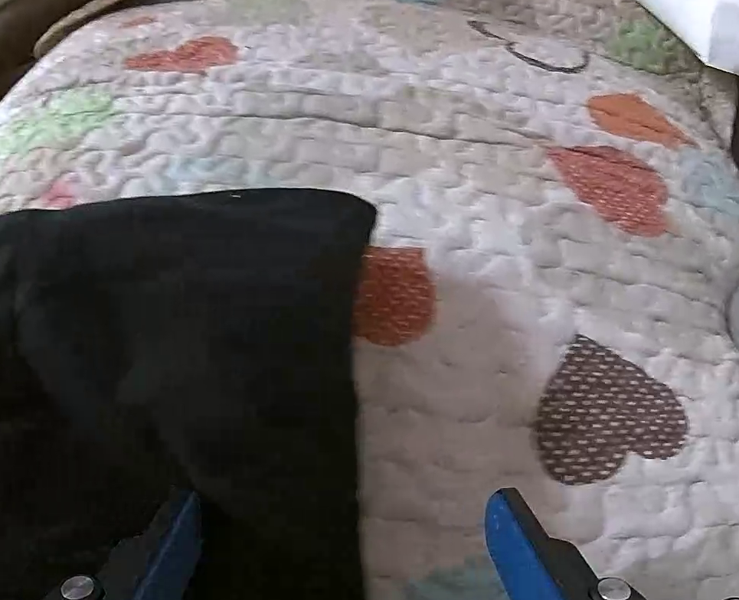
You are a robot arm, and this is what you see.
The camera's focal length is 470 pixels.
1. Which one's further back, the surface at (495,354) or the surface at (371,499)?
the surface at (495,354)
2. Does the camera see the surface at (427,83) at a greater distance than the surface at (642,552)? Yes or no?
yes
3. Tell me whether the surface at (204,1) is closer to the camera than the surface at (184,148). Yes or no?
no
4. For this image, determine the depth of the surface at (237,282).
Estimated at 14.9 cm.
